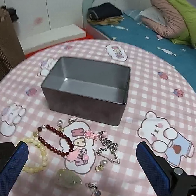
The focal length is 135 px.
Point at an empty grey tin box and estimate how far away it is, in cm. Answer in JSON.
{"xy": [88, 89], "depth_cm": 29.3}
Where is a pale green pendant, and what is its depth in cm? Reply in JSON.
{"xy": [68, 178], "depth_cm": 19.1}
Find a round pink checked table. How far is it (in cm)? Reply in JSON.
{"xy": [158, 98], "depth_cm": 27.1}
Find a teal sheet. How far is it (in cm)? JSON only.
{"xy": [191, 67], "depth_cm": 75.7}
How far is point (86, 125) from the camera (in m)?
0.246
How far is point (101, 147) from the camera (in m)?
0.220
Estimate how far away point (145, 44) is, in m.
0.922
